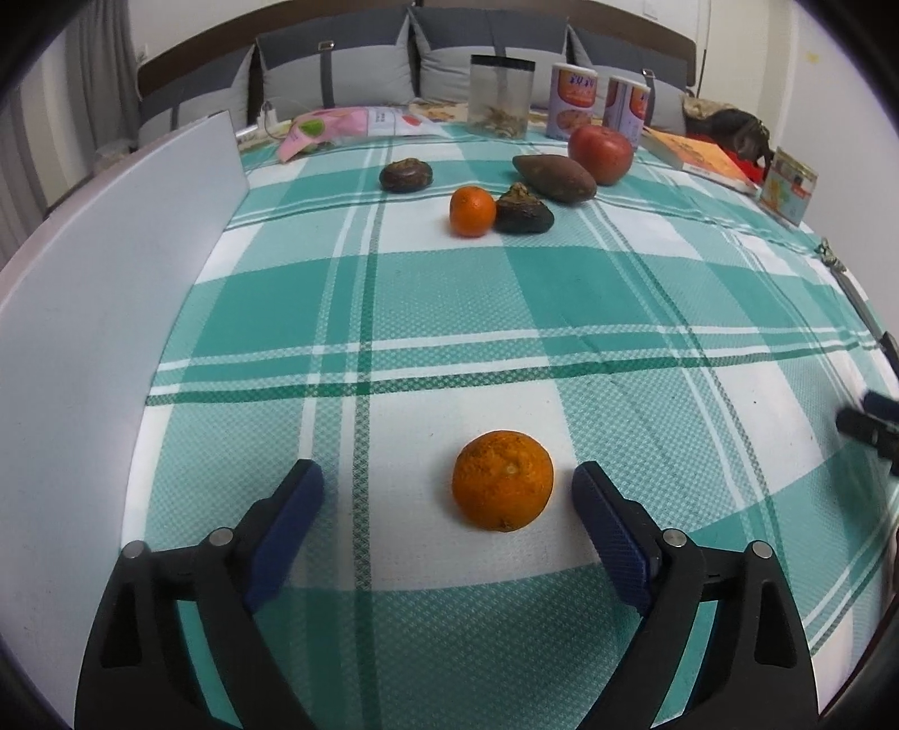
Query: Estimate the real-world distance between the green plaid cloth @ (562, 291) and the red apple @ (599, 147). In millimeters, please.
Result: 198
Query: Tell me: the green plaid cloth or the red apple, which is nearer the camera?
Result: green plaid cloth
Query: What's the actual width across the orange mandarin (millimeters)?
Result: 31
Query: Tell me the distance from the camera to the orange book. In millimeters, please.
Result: 380
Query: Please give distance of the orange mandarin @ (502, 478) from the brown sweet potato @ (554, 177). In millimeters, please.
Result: 235
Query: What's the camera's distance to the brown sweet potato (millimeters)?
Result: 229
